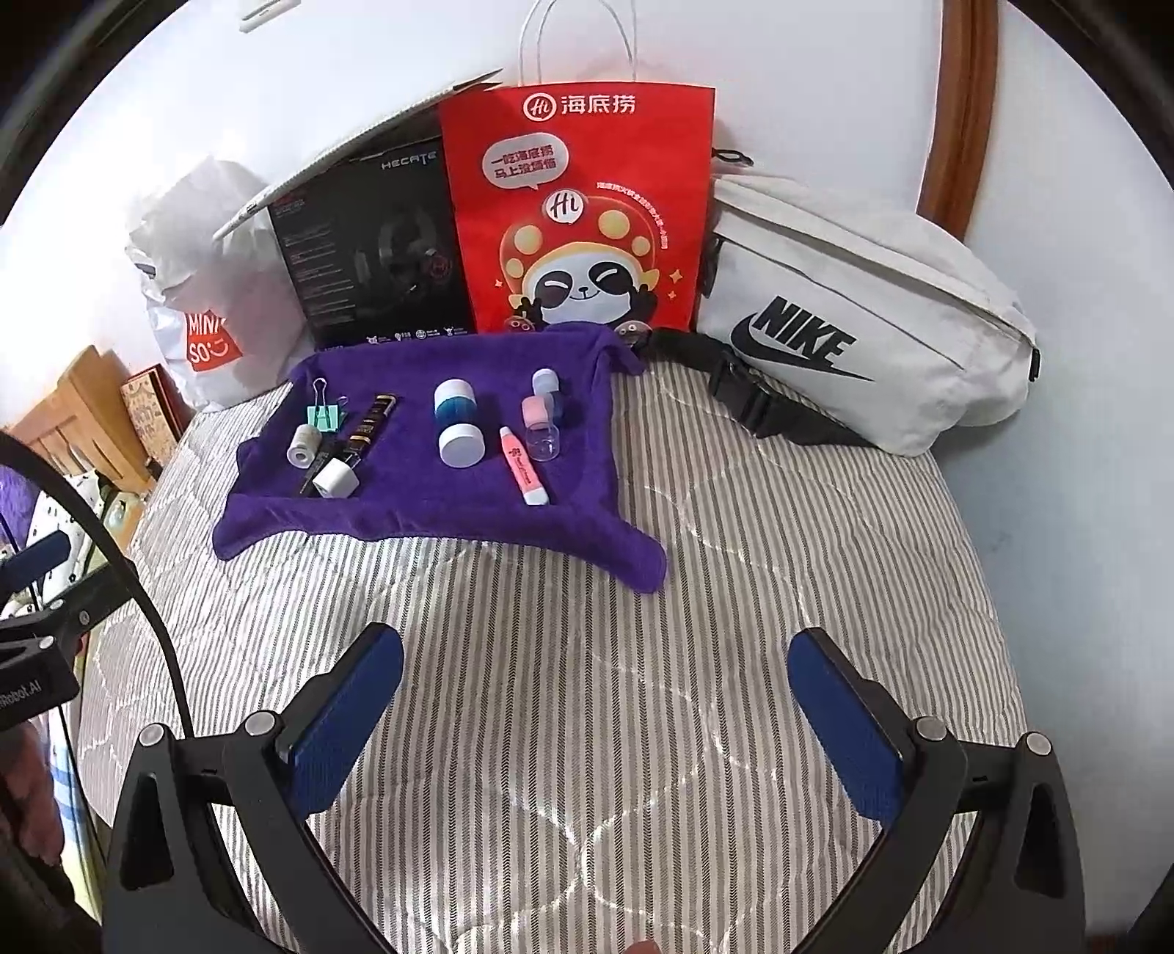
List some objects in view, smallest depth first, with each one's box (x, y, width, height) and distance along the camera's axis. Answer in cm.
- white Nike waist bag: [697, 175, 342, 281]; 29.3 cm
- white tape roll: [313, 458, 46, 41]; 32.1 cm
- pink tube: [500, 427, 50, 79]; 33.1 cm
- red paper bag: [440, 81, 274, 252]; 33.5 cm
- purple cloth: [212, 324, 454, 268]; 34.3 cm
- white tape roll: [287, 424, 35, 46]; 34.6 cm
- black headphone box: [269, 136, 206, 213]; 36.2 cm
- small clear bottle: [522, 396, 38, 66]; 36.5 cm

